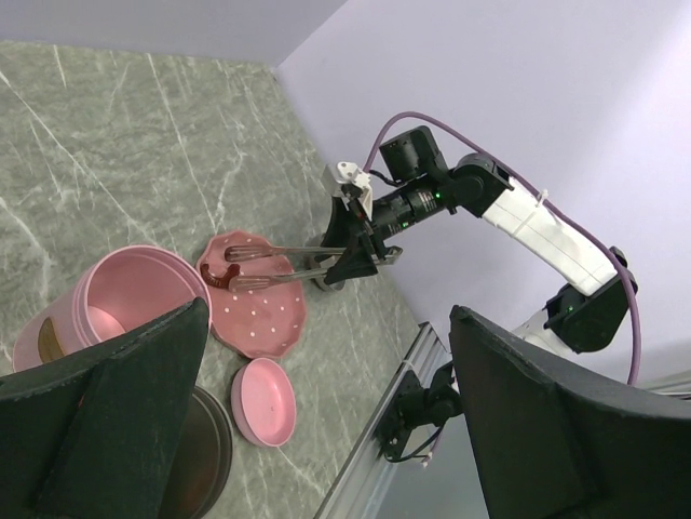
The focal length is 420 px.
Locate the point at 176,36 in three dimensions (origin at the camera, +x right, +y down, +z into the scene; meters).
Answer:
(-0.268, -0.361, 0.670)

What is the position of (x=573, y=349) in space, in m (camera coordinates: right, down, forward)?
(0.323, 0.123, 0.589)

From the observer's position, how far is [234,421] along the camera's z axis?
52.4cm

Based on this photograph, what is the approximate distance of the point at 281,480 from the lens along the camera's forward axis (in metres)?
0.544

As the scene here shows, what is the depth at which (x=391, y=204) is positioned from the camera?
577mm

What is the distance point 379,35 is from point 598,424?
37.40 inches

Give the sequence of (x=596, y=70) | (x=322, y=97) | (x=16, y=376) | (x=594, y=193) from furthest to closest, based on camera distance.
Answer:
(x=322, y=97) → (x=594, y=193) → (x=596, y=70) → (x=16, y=376)

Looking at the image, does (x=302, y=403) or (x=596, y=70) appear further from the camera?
(x=596, y=70)

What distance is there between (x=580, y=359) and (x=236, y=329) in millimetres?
752

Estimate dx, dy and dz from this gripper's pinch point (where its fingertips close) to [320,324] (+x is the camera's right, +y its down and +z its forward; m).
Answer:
(-0.035, 0.090, 0.578)

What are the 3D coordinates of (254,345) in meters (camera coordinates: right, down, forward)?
(-0.125, 0.115, 0.587)

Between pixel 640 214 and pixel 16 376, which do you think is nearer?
pixel 16 376

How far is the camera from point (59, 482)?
2.92 inches

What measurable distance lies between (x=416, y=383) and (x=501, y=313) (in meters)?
0.268

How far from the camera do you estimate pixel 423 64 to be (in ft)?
2.811

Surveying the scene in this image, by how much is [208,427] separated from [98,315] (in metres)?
0.192

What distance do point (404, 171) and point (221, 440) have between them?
1.288ft

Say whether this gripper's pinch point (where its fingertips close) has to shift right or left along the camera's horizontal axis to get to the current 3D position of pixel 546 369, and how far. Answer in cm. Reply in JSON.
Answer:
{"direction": "right", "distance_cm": 4.8}

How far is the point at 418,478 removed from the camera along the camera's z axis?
76.9 centimetres

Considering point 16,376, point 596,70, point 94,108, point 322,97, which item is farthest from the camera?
point 322,97

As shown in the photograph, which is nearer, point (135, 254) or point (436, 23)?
point (135, 254)

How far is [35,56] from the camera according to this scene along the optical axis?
511 mm

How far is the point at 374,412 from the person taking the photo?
2.460ft

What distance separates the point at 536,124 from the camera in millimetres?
810

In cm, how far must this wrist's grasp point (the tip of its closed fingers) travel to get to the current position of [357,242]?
41.8

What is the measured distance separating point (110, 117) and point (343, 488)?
0.616 metres

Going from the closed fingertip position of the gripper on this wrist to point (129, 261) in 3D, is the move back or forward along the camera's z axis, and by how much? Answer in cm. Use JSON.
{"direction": "forward", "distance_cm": 21.6}
